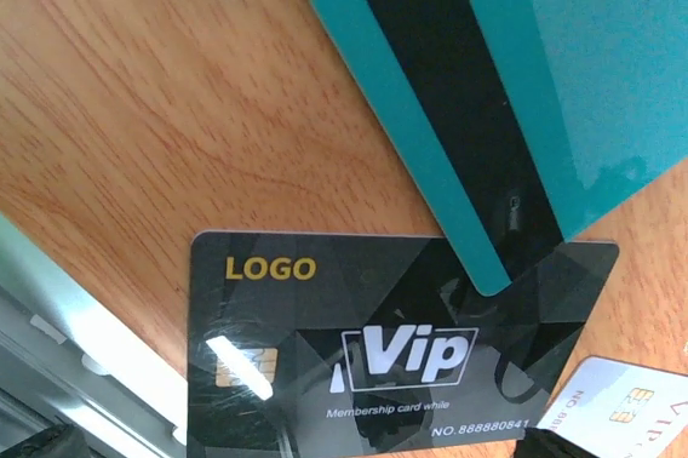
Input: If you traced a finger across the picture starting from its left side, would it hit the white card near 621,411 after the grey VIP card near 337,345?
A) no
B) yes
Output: B
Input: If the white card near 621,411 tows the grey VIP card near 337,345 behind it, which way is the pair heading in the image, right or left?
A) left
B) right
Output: B
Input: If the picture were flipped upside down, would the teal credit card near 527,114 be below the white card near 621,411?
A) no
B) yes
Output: B
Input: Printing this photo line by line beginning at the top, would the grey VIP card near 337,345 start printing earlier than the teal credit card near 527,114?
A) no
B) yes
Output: A
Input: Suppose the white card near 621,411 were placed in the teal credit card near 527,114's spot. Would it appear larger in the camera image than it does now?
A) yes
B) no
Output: A
